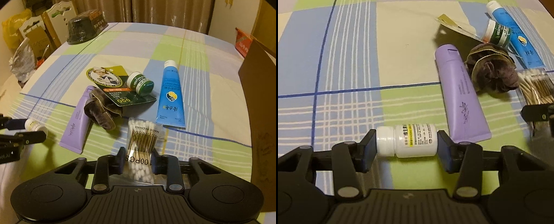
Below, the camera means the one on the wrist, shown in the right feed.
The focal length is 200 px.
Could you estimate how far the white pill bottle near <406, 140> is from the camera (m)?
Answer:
Roughly 0.143 metres.
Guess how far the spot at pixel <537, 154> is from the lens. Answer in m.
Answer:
0.189 metres from the camera.
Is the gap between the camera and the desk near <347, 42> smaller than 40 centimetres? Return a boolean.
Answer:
true
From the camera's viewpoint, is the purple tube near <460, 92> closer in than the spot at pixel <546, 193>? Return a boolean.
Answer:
false
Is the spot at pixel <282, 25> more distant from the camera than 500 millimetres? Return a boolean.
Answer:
false
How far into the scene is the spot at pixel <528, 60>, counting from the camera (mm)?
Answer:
244 millimetres or so.
